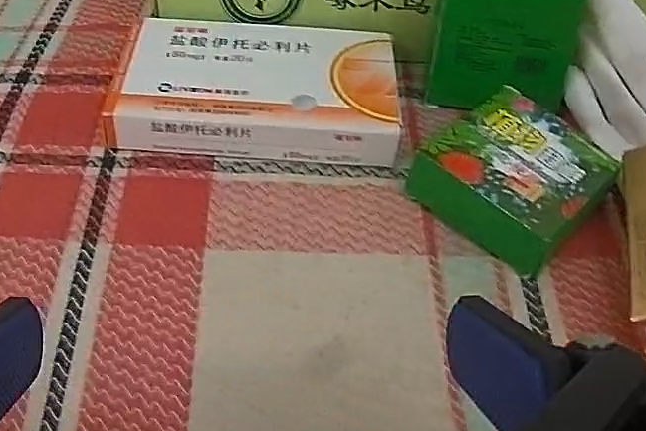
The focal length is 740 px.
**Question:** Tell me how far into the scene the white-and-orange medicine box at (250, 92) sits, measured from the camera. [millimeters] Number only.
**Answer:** 286

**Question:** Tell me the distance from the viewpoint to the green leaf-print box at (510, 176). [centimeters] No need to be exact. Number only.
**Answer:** 25

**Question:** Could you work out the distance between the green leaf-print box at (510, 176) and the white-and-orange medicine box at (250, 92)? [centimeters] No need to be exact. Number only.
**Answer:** 10

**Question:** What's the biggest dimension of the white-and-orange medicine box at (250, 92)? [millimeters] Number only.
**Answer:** 111

